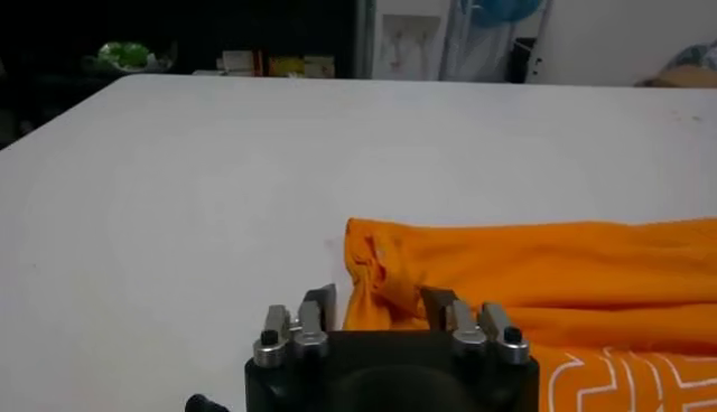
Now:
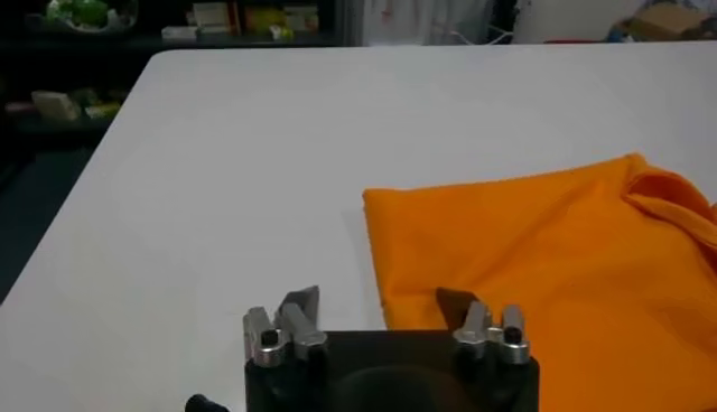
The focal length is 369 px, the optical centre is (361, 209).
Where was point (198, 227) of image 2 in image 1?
[57, 202]
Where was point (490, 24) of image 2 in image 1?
[504, 79]
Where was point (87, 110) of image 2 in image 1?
hidden
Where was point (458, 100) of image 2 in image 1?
[374, 122]
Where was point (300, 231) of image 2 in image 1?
[144, 212]
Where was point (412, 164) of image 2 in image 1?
[288, 168]
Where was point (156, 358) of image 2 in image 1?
out of view
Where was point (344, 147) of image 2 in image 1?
[235, 151]
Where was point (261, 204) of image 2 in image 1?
[126, 189]
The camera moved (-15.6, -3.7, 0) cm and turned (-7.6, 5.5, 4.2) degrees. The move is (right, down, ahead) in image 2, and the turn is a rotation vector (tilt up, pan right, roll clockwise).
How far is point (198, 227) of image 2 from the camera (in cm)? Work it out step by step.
Match in image 1: (57, 202)
Lens distortion: small
Corrected for the turn = (57, 202) rotated by (7.6, -5.5, -4.2) degrees = (-12, 176)
Parallax in x = -12 - 198 = -210 px
Pixels from centre = -12 - 361 = -373 px
Depth = (focal length * move right - pixels from centre * move ahead) / parallax = (369 * (-15.6) - (-373) * 0) / (-210) = (-5756.4 - 0) / (-210) = -5756.4 / (-210) = 27.4 cm
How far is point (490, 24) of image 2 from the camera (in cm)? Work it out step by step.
Match in image 1: (504, 79)
Lens distortion: small
Corrected for the turn = (504, 79) rotated by (7.6, -5.5, -4.2) degrees = (460, 17)
Parallax in x = 460 - 490 = -30 px
Pixels from centre = 460 - 361 = 99 px
Depth = (focal length * move right - pixels from centre * move ahead) / parallax = (369 * (-15.6) - 99 * 0) / (-30) = (-5756.4 - 0) / (-30) = -5756.4 / (-30) = 191.9 cm
